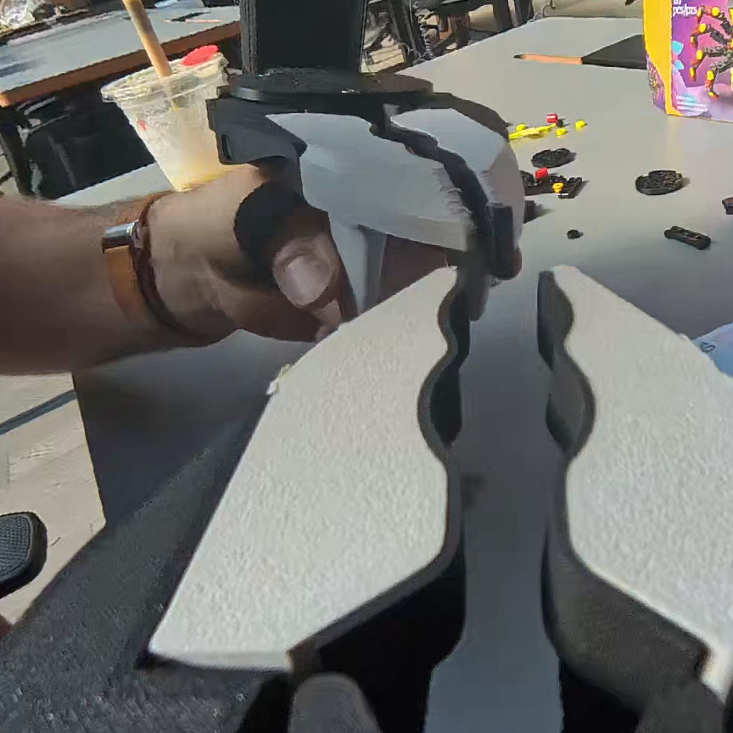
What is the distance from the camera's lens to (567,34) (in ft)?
2.87

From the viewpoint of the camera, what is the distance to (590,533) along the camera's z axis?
7.2 centimetres

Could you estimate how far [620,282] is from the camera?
1.152 ft

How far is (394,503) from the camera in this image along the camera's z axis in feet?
0.26

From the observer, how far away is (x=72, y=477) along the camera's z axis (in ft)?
5.88

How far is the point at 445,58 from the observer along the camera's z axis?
93.9 centimetres

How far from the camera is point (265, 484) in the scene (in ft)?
0.28

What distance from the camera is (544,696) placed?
19.7 centimetres
